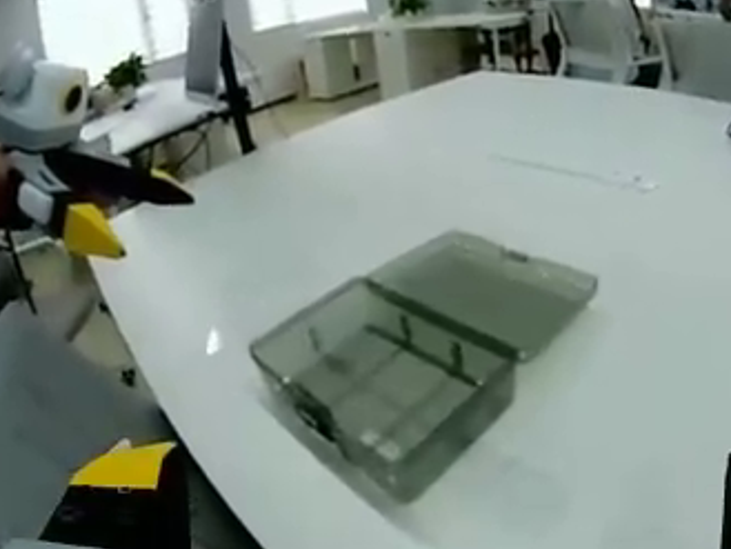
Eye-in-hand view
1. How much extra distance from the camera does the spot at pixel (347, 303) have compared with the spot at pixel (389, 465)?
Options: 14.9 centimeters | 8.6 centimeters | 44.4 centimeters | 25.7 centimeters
14.9 centimeters
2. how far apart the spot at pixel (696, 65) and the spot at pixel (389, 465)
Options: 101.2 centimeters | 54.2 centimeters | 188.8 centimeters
188.8 centimeters
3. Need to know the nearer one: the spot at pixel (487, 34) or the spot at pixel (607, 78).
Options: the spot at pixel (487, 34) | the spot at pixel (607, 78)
the spot at pixel (607, 78)
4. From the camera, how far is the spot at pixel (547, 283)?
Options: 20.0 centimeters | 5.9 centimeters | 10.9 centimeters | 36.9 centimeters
36.9 centimeters
